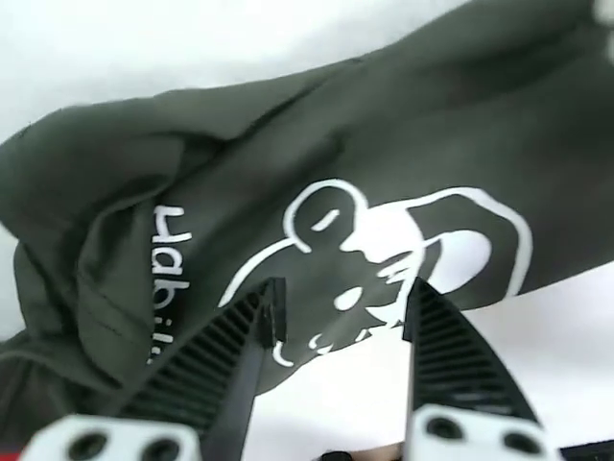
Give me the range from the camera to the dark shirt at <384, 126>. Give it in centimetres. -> approximately 14.5cm
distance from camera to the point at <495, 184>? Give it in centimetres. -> approximately 15.3cm
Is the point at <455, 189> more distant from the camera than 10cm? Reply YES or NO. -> YES
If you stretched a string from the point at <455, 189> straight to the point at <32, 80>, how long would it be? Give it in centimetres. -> approximately 15.5cm
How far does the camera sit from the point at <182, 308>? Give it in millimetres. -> approximately 172mm
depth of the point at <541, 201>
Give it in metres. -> approximately 0.159m
